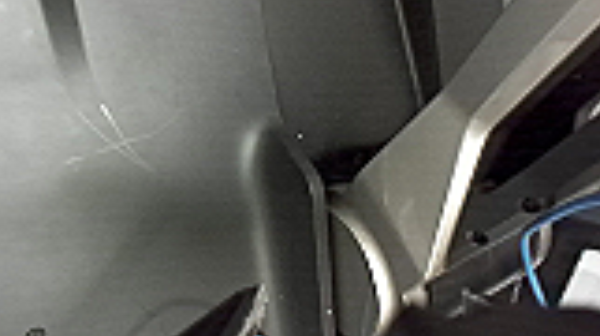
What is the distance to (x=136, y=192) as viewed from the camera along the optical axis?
0.708 ft

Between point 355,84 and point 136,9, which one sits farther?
point 355,84

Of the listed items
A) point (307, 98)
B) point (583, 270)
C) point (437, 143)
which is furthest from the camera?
point (583, 270)

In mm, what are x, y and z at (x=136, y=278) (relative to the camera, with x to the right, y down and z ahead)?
(-108, 72, 217)

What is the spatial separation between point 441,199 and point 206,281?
0.553 ft

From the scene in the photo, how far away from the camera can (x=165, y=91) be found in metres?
0.22

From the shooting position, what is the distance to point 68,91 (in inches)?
7.73

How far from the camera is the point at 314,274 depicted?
0.791 feet

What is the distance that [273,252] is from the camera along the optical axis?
0.26 meters

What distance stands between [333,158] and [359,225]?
10.6cm

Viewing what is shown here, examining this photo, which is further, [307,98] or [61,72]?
[307,98]

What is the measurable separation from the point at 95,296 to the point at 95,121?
10.9 cm

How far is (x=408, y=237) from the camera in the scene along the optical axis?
0.20m

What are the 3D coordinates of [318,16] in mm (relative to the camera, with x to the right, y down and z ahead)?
(18, -143, 318)

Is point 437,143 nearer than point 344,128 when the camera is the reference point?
Yes

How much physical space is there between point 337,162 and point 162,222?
0.16 m

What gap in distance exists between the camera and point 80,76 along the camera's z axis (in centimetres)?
19.9

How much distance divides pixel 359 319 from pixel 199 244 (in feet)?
0.41

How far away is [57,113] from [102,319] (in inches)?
5.06

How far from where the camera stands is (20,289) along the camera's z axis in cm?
18.5

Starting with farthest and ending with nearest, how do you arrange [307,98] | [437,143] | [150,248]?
[307,98], [150,248], [437,143]

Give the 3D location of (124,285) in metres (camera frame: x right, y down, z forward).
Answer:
(-0.113, 0.076, 0.214)

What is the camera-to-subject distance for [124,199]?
0.21 m
